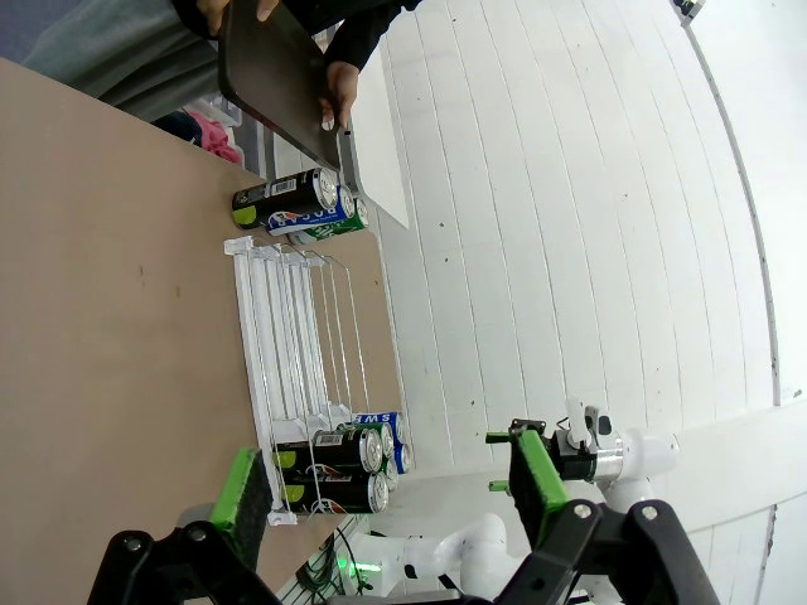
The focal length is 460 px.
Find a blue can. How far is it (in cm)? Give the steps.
Location: (281, 223)
Edges: (270, 233), (352, 198)
Size in the image = sqrt((352 - 270)^2 + (233 - 198)^2) = 89 px
Real size: about 13.2 cm
Distance from the camera = focal length * real size / size in the image = 460 * 13.2 / 89 = 68.2 cm
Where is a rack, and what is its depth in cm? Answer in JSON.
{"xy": [295, 293], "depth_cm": 71.5}
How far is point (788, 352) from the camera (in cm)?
168.6
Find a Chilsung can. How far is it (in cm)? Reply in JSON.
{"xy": [348, 494], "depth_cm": 53.3}
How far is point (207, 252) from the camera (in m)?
0.513
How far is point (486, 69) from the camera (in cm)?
214.1
